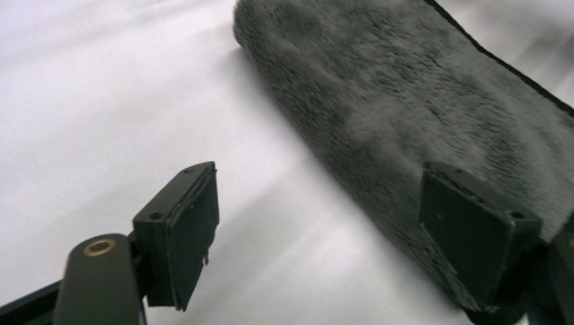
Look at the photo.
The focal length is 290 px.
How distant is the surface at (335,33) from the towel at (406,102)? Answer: approx. 0.061 m
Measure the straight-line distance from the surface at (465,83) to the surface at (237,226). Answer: approx. 0.161 m
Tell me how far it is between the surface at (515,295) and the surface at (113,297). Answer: approx. 0.086 m
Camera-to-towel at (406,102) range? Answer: approx. 0.169 m
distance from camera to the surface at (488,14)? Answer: approx. 0.263 m
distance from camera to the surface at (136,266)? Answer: approx. 0.062 m
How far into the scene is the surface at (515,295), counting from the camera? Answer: approx. 0.069 m
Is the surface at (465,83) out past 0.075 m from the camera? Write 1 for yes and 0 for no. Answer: 1
